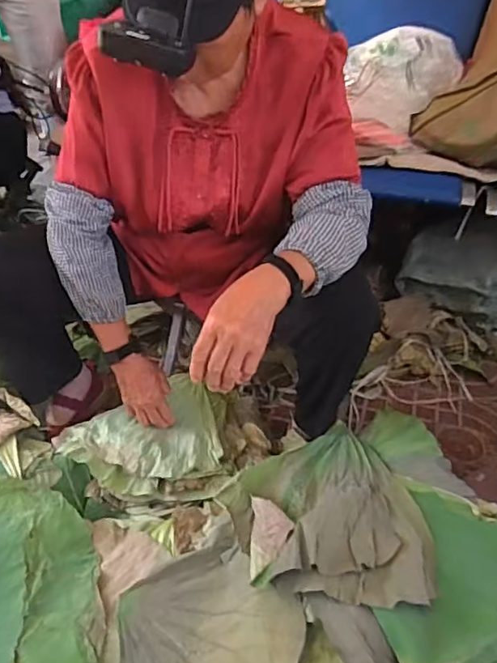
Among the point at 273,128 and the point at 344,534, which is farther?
the point at 273,128

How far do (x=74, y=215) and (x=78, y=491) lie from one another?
474 mm

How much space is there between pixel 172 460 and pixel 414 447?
40.1 centimetres

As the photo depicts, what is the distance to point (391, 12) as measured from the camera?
155.3cm

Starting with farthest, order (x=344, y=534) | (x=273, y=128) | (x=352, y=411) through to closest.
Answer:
(x=352, y=411) > (x=273, y=128) > (x=344, y=534)

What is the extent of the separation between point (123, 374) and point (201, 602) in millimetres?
387

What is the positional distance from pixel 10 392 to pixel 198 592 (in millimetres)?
513

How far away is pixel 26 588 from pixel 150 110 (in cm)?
72.3

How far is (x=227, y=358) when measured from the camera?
66.0cm

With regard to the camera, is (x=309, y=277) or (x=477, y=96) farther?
(x=477, y=96)

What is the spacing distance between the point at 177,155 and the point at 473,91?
32.20 inches

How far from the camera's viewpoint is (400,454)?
2.900 ft

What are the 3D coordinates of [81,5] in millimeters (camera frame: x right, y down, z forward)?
(-517, -980, 1691)

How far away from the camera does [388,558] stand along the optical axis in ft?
2.36

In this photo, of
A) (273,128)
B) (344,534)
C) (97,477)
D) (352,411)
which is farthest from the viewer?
(352,411)

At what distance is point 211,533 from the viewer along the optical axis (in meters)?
0.84

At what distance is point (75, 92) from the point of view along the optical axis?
77.7cm

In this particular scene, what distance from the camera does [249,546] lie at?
741 millimetres

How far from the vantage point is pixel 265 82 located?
2.653 ft

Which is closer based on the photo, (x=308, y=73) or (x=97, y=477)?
(x=308, y=73)

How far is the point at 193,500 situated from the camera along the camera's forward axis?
904mm

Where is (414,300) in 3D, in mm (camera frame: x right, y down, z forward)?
(396, -67, 1368)

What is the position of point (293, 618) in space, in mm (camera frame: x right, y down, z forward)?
(54, 367, 682)
